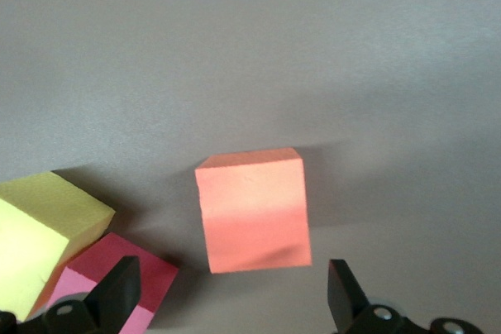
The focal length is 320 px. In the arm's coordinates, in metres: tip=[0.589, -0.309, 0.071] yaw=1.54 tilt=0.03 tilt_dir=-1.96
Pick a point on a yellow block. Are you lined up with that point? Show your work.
Yellow block: at (37, 234)
Going straight down, the gripper lands at: (237, 261)
Error right in the picture ≈ -0.116 m
Error up in the picture ≈ 0.016 m
Picture right, in the arm's axes = (cos(yaw), sin(yaw)) = (cos(1.54), sin(1.54)) = (0.031, 1.000)
Picture up, in the arm's axes = (-sin(yaw), cos(yaw)) = (-1.000, 0.031)
Move = error right × picture right + error up × picture up = -0.116 × (0.031, 1.000) + 0.016 × (-1.000, 0.031) = (-0.020, -0.116) m
Target = tip + move = (0.589, -0.309) + (-0.020, -0.116) = (0.569, -0.425) m
Length of the move = √((-0.020)² + (-0.116)²) = 0.118 m
Lined up (within 0.02 m)? 0.118 ≥ 0.02, so no
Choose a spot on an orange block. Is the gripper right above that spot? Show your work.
Orange block: at (252, 209)
Going straight down, the gripper lands at: (237, 261)
Error right in the picture ≈ 0.009 m
Error up in the picture ≈ 0.030 m
Picture right, in the arm's axes = (cos(yaw), sin(yaw)) = (cos(1.54), sin(1.54)) = (0.031, 1.000)
Picture up, in the arm's axes = (-sin(yaw), cos(yaw)) = (-1.000, 0.031)
Move = error right × picture right + error up × picture up = 0.009 × (0.031, 1.000) + 0.030 × (-1.000, 0.031) = (-0.030, 0.010) m
Target = tip + move = (0.589, -0.309) + (-0.030, 0.010) = (0.559, -0.299) m
Length of the move = √((-0.030)² + 0.010²) = 0.032 m
Lined up (within 0.02 m)? 0.032 ≥ 0.02, so no
